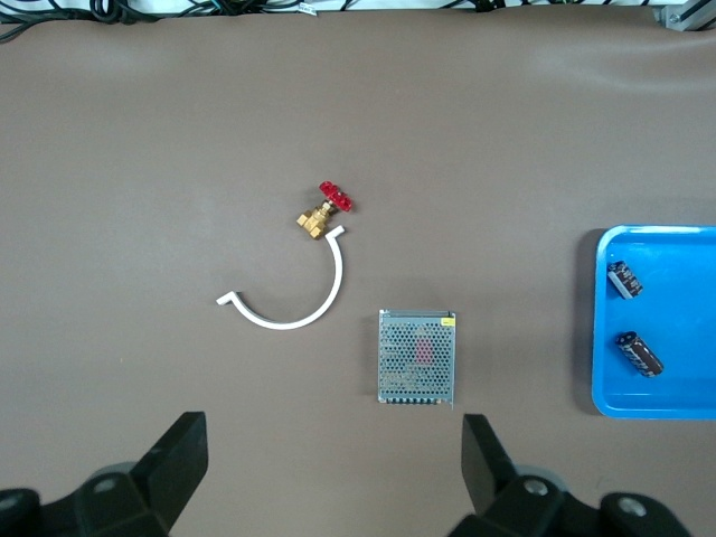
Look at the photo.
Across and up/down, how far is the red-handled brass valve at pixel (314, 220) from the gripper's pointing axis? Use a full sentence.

Aligning the claw with the red-handled brass valve at pixel (314, 220) in the gripper's frame takes 53 mm to the left and 95 mm up.

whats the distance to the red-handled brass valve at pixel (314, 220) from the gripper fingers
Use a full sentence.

The distance from the fingertips to the red-handled brass valve at pixel (314, 220) is 441 mm.

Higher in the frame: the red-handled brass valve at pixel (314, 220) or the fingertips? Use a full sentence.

In the frame, the red-handled brass valve at pixel (314, 220) appears higher than the fingertips.

